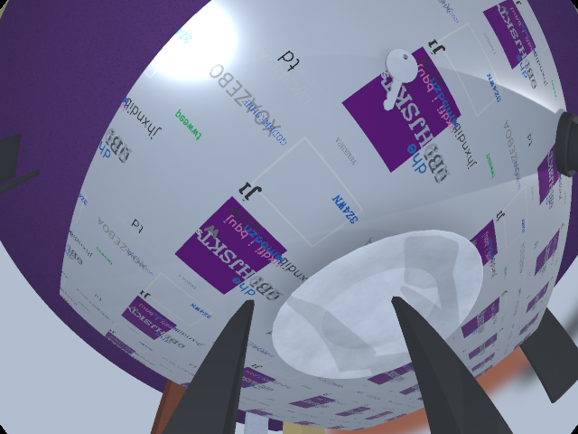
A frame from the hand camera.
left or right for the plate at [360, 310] Right, that's it.
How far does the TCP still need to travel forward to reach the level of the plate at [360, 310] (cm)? I'd say 5.6 centimetres.
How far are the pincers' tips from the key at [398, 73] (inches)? Something like 6.2 inches.
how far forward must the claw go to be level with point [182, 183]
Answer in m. 0.057 metres or so.
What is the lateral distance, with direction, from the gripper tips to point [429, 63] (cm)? My estimate is 7.9 centimetres right.
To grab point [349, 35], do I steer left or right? Right!
